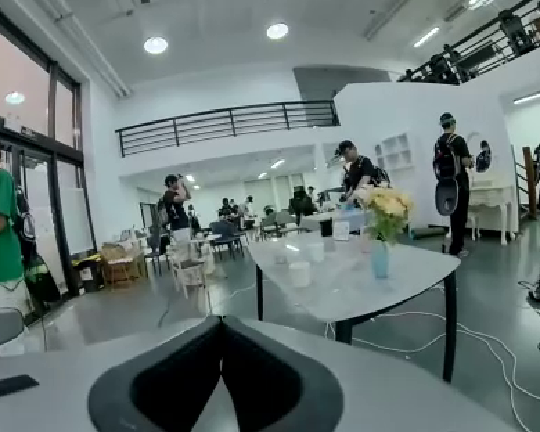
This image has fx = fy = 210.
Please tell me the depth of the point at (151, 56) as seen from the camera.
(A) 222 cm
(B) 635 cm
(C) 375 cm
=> (C)
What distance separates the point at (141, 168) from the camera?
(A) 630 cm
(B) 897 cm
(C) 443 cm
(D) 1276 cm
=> (C)
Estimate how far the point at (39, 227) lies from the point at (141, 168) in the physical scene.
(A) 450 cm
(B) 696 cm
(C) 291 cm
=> (C)
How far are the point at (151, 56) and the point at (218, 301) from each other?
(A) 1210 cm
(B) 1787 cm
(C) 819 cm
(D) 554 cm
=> (D)
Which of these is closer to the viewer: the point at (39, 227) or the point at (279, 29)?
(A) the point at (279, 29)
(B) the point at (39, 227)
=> (B)
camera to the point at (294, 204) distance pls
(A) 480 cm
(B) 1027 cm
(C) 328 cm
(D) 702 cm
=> (A)
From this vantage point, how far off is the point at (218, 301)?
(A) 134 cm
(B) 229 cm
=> (B)
